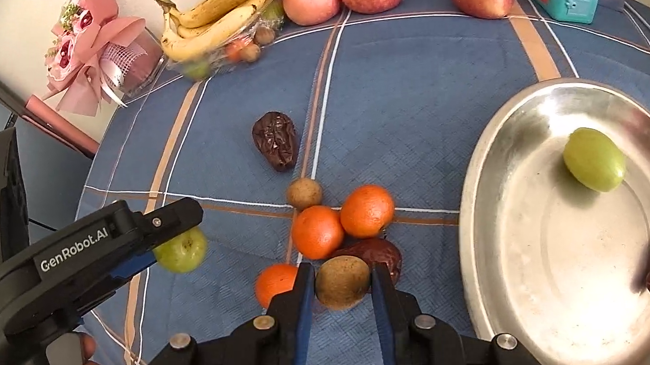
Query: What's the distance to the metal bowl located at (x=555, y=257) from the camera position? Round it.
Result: 5 inches
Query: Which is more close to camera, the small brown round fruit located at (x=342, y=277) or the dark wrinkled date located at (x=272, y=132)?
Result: the small brown round fruit
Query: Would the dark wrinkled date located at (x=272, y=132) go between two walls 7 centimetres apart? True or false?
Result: true
